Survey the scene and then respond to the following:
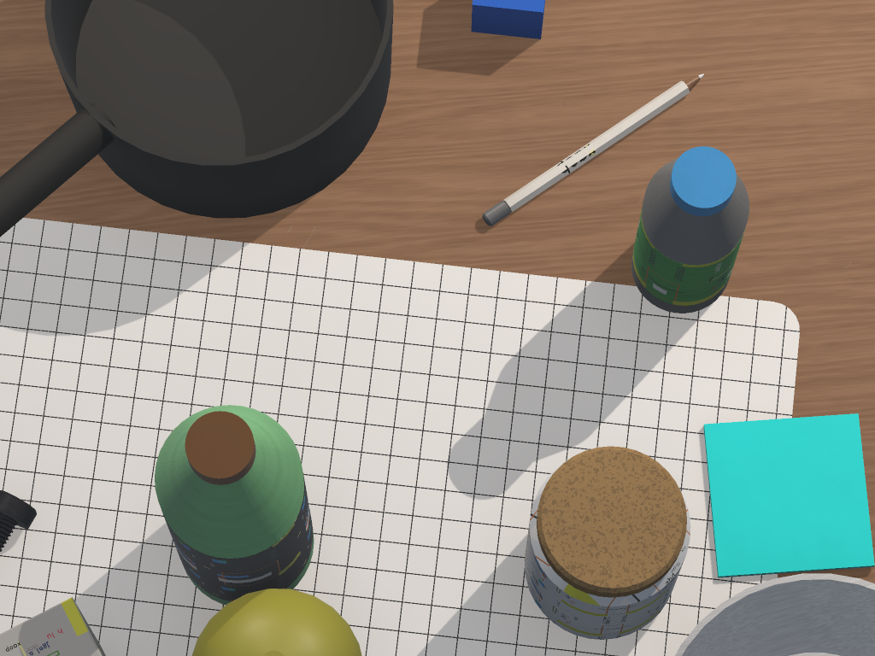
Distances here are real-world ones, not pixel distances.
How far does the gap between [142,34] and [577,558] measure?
1.259 feet

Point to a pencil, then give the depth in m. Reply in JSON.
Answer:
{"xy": [589, 150], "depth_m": 1.679}

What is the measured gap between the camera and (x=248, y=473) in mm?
1448

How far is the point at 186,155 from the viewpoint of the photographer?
5.516 feet

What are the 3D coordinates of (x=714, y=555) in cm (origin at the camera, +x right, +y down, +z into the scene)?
(13.7, 11.2, 163.0)

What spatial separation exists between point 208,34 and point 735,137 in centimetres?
27.6

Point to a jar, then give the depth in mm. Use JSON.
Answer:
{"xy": [606, 542], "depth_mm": 1513}

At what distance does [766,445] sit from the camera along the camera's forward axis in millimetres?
1640

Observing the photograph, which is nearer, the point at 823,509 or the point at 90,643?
the point at 90,643

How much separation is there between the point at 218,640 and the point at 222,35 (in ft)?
1.089

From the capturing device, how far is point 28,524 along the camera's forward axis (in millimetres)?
1620

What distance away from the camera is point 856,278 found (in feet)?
5.475

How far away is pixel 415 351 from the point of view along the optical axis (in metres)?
1.657

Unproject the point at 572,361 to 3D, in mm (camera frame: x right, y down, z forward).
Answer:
(67, 17, 1656)

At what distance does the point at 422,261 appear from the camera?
1.671 metres

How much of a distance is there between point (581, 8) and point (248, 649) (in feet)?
1.285

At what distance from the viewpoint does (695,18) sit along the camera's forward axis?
1.705 metres

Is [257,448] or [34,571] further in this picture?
[34,571]
